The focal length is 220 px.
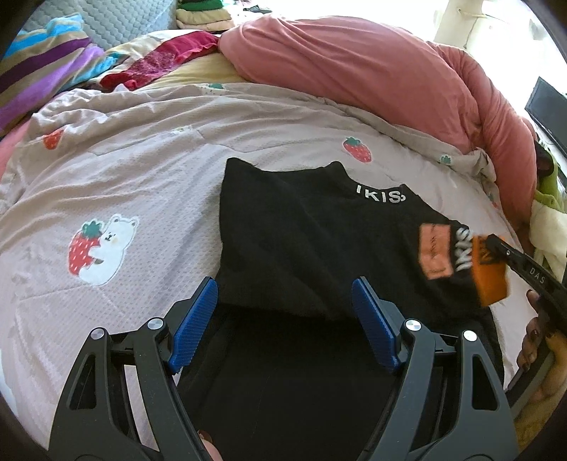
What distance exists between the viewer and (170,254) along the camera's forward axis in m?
0.182

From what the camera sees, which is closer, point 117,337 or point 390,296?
point 117,337

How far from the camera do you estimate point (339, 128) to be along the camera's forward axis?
1.317 ft

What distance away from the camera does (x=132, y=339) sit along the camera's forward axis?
6.2 centimetres

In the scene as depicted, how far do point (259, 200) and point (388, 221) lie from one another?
6.77 inches

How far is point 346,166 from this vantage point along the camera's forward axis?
32.8 cm

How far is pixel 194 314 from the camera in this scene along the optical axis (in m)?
0.084

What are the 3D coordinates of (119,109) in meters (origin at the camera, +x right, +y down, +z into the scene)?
(-0.318, -0.229, 0.290)

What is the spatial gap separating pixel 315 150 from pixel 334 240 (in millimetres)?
175

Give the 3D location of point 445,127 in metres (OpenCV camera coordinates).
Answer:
(0.406, -0.249, 0.392)

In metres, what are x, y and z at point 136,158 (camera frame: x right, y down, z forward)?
(-0.199, -0.092, 0.237)

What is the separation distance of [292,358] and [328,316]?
0.043 metres

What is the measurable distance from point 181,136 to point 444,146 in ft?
1.817

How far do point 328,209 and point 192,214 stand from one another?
0.152 m

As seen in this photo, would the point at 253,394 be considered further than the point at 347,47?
No

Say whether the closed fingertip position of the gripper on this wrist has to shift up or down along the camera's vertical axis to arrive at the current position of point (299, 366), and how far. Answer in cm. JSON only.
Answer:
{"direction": "down", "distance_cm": 7.2}

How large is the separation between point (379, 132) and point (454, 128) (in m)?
0.232

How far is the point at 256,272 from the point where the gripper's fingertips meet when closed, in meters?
0.043

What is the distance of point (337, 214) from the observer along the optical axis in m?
0.252

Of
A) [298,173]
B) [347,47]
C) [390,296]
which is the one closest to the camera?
[390,296]

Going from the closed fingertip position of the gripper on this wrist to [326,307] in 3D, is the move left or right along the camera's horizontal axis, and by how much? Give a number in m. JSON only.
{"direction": "right", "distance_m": 0.034}

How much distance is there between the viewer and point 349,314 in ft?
0.526

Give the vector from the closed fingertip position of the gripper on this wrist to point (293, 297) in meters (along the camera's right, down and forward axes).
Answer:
(0.009, 0.019, 0.029)

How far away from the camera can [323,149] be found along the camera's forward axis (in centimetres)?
34.3

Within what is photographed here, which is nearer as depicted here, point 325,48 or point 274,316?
point 274,316

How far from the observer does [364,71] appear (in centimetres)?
35.5

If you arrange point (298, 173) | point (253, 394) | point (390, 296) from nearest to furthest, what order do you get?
1. point (253, 394)
2. point (390, 296)
3. point (298, 173)
